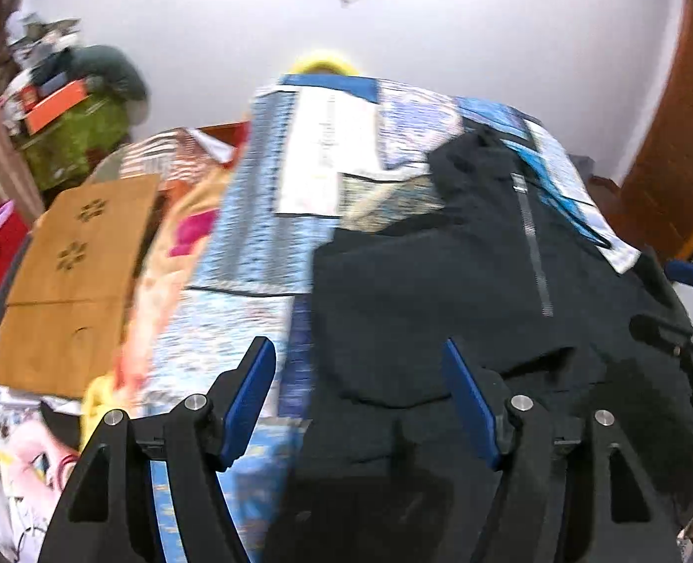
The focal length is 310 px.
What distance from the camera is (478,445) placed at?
72 mm

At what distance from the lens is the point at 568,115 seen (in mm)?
1197

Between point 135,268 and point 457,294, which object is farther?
point 135,268

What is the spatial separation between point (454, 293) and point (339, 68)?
1.231 metres

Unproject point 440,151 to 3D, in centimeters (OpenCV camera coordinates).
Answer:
(15.5, -21.6, 45.6)

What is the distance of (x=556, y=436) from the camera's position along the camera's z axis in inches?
2.35

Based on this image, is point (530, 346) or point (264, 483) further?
point (530, 346)

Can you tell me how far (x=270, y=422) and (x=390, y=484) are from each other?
0.108m

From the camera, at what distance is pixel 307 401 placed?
0.806 feet

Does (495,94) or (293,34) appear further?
(495,94)

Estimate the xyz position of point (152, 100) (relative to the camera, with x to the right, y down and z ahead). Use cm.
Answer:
(-96.3, -85.6, 106.7)

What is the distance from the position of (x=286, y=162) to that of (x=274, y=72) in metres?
1.010

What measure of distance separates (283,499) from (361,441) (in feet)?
0.267

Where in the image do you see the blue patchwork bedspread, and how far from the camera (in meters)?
(260, 252), 0.363 meters

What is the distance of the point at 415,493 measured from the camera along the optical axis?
0.605ft

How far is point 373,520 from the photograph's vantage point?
175 mm

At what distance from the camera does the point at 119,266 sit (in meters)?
0.409

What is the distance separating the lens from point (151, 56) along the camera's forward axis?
34.58 inches
